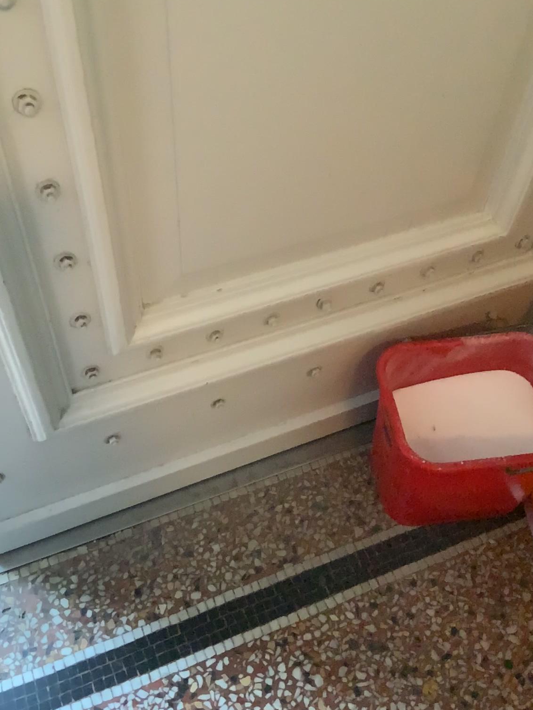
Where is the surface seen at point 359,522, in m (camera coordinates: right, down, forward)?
(0.16, 0.29, 1.32)

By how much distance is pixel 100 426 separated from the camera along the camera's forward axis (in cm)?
113

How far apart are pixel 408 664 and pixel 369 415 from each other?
436 millimetres

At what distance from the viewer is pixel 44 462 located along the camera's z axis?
114 cm

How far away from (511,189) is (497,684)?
75cm

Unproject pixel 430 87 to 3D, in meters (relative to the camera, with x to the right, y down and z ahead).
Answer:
(0.19, -0.32, 0.89)

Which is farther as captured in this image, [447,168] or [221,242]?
[447,168]

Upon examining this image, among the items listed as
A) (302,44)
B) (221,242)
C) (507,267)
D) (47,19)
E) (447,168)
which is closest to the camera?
(47,19)

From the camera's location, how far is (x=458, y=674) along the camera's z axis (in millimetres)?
1180

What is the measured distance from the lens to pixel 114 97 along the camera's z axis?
0.74 meters

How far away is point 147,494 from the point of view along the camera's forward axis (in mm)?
1307

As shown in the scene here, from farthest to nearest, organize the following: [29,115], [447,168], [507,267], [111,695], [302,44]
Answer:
1. [507,267]
2. [111,695]
3. [447,168]
4. [302,44]
5. [29,115]

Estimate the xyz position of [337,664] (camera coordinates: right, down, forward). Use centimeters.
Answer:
(11, 48, 118)

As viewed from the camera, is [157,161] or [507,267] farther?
[507,267]

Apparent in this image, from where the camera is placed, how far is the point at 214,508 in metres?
1.33

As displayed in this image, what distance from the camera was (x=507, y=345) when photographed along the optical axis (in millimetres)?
1279

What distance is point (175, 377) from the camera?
1083 millimetres

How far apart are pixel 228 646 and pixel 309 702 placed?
0.15m

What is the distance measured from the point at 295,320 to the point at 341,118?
35cm

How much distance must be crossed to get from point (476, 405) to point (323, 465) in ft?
0.96

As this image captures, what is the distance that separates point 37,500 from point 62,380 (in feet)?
1.01

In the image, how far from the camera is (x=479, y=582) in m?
1.27
